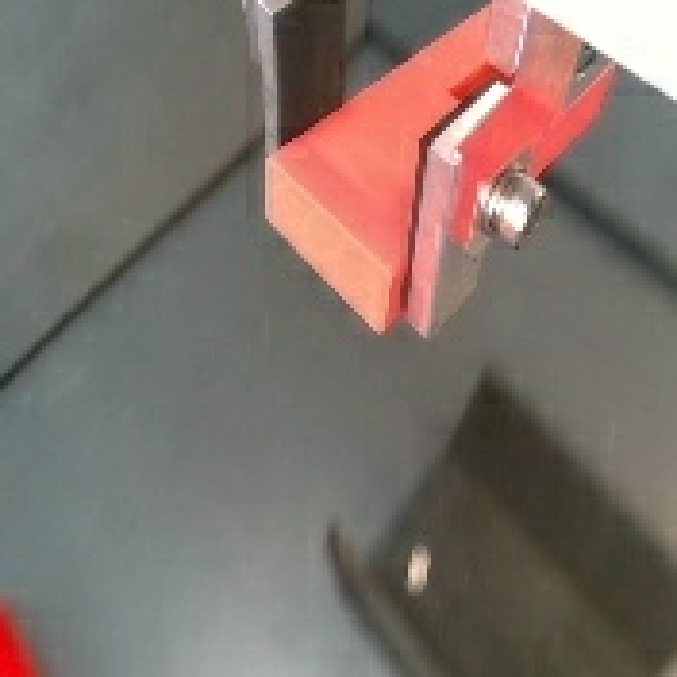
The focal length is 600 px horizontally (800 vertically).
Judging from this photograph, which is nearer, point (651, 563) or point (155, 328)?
point (651, 563)

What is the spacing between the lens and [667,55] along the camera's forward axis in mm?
69

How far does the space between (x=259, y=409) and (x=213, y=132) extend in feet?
0.49

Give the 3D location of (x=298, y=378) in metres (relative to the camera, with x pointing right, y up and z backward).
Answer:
(-0.023, -0.017, -0.343)

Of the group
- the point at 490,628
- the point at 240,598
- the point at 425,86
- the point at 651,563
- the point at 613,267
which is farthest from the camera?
the point at 613,267

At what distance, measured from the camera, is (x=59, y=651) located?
29.7 cm

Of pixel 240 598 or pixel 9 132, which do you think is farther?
pixel 9 132

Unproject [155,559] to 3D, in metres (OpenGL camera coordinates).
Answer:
(-0.095, -0.087, -0.310)

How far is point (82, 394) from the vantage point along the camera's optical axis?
35.3cm

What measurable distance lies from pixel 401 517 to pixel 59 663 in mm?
179

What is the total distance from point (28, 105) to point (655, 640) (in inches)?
15.10

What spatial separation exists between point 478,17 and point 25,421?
300 mm

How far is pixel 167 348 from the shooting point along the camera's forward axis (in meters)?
0.36

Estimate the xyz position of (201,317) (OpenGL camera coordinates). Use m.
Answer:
(-0.083, 0.010, -0.365)

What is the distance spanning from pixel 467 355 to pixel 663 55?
274 millimetres

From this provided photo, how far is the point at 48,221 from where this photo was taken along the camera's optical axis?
1.168 ft

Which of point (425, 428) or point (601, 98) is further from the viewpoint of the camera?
point (425, 428)

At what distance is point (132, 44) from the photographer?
1.203 feet

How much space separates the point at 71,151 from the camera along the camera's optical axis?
0.36 metres

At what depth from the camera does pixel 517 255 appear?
0.36 metres

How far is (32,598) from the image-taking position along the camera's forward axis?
30.8 cm

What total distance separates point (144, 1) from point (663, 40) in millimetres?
360

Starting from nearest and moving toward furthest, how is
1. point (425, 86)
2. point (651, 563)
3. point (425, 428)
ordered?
point (425, 86) → point (651, 563) → point (425, 428)
